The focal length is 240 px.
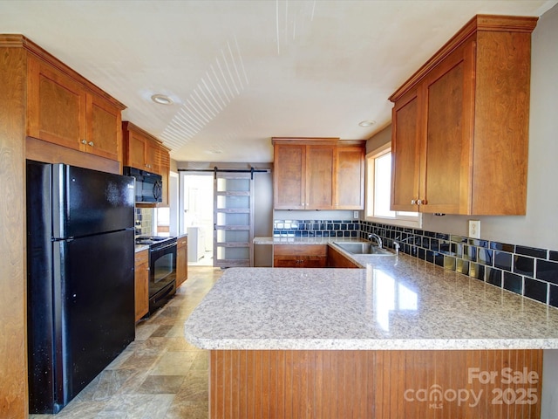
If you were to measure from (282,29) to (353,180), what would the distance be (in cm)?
231

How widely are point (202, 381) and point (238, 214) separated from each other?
3452 millimetres

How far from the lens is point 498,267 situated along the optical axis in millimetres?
1283

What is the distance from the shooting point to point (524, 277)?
114cm

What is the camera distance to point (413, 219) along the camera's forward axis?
7.35ft

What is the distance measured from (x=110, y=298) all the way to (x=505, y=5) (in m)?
2.90

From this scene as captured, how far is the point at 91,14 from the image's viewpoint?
111 centimetres

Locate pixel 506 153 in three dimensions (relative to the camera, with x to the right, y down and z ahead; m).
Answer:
(1.06, -0.26, 1.14)

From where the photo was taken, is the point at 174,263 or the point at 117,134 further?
the point at 174,263

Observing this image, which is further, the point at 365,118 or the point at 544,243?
the point at 365,118

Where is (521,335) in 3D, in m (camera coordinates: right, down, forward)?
(0.81, 0.42, 0.82)

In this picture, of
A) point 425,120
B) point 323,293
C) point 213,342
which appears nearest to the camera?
point 213,342

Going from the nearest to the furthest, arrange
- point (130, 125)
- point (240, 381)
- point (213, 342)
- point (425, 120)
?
point (213, 342) < point (240, 381) < point (425, 120) < point (130, 125)

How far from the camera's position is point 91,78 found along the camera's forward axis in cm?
168

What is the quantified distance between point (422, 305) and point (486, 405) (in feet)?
1.58

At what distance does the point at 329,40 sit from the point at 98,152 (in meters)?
1.84

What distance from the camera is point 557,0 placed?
1.01m

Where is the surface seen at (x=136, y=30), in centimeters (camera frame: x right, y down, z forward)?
(-70, -87, 120)

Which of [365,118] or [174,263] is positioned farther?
[174,263]

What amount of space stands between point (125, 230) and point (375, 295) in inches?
79.6

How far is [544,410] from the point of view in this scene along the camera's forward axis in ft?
3.41

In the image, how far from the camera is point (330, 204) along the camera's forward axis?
10.4 feet

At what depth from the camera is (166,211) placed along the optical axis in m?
4.76
